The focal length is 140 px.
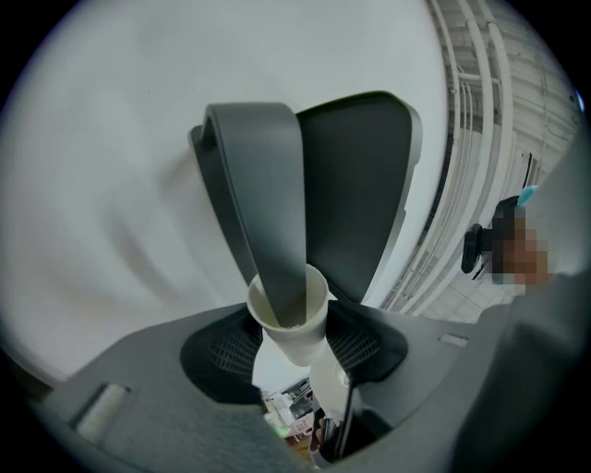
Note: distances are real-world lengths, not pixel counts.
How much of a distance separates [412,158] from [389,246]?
7.3 centimetres

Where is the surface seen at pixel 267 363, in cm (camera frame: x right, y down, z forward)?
(-10.1, 46.6, 39.7)

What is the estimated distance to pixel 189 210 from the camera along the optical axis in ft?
0.386

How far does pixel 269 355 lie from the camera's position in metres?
0.360

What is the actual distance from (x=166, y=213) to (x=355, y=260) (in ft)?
0.648

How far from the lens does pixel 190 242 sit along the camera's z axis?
0.130 metres

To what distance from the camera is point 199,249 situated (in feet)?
0.451

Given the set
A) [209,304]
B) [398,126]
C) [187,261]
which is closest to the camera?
[398,126]

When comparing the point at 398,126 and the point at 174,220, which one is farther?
the point at 174,220

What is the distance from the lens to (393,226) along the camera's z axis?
0.320 ft

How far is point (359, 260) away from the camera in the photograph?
13.6 centimetres

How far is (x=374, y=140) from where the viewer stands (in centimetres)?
8.4

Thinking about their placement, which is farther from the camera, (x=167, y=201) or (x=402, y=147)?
(x=167, y=201)

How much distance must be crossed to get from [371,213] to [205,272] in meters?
0.190

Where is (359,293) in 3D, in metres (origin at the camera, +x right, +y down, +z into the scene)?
(0.075, 0.067, 0.147)

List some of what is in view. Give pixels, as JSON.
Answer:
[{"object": "old tube", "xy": [296, 339]}]

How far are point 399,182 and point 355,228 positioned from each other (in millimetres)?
59

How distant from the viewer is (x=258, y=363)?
355 mm
